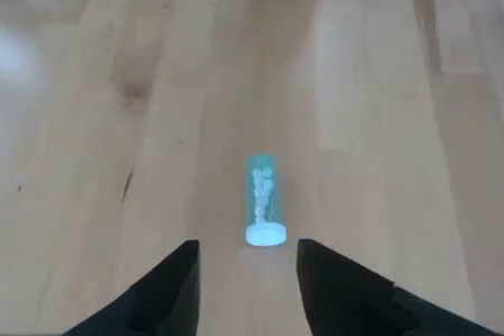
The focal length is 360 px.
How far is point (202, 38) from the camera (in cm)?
34.4
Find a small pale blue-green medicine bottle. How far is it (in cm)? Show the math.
Pixel: (266, 235)
Endpoints: (245, 203), (279, 198)
Size in the image = √((279 − 245)² + (203 − 198)²) = 34 px
True size ≈ 2.3 cm
Depth = focal length × true size ÷ size in the image = 360 × 2.3 ÷ 34 = 24.4 cm
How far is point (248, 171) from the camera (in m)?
0.268
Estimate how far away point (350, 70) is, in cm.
31.4
